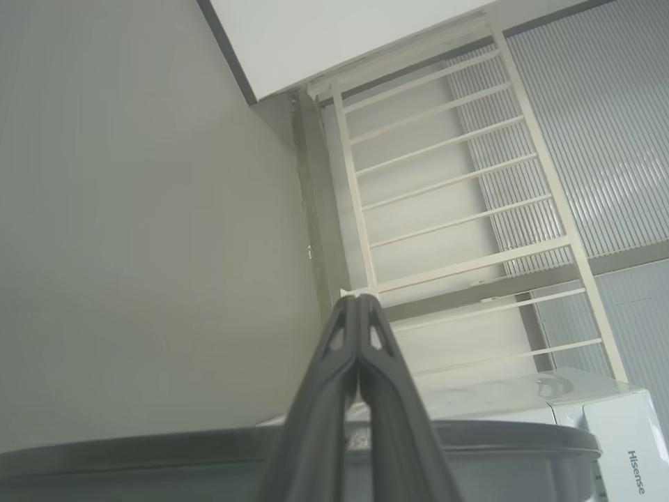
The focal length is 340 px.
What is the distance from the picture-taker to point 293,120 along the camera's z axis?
152.0 cm

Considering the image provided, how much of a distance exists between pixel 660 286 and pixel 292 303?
3.794 ft

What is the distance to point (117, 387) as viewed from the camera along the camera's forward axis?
60.1cm

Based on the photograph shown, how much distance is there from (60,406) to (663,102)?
1713 millimetres

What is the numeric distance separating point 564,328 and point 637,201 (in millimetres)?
473

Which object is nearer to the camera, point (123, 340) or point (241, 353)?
point (123, 340)

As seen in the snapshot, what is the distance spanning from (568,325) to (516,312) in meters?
0.16

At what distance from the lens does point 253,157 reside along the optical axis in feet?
4.02

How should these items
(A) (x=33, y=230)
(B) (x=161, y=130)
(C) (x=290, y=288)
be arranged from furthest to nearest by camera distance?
(C) (x=290, y=288), (B) (x=161, y=130), (A) (x=33, y=230)

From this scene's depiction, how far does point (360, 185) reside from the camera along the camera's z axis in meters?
1.34

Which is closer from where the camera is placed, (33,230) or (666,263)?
(33,230)

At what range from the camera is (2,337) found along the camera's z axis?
0.48 meters

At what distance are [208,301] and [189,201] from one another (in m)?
0.26

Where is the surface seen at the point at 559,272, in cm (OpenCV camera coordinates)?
(72.5, 7.3, 103.1)

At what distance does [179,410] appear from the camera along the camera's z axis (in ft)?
2.27

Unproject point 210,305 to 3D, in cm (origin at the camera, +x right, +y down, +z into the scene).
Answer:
(-29.4, 13.2, 84.6)

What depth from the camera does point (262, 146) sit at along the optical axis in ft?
4.27

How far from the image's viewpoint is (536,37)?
1.19m

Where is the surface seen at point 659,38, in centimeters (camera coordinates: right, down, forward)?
(111.9, -73.7, 100.5)

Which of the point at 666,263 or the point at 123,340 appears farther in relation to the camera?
the point at 666,263

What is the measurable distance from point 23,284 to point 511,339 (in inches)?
47.21

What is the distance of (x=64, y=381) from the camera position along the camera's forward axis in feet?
1.75

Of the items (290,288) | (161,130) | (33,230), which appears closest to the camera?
(33,230)
